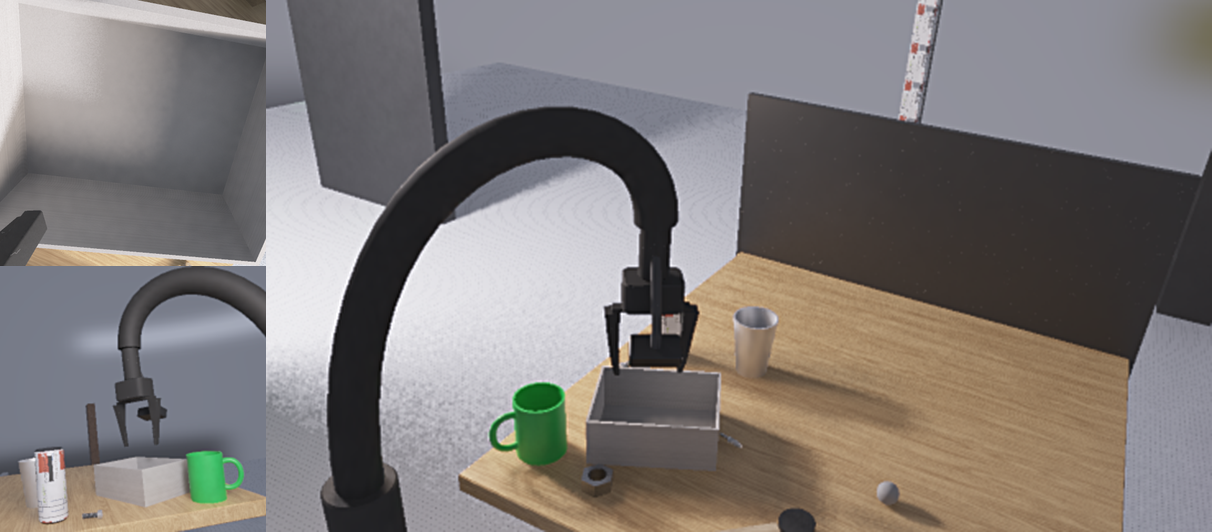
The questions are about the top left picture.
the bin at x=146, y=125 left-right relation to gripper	left
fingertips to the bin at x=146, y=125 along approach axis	0.108 metres
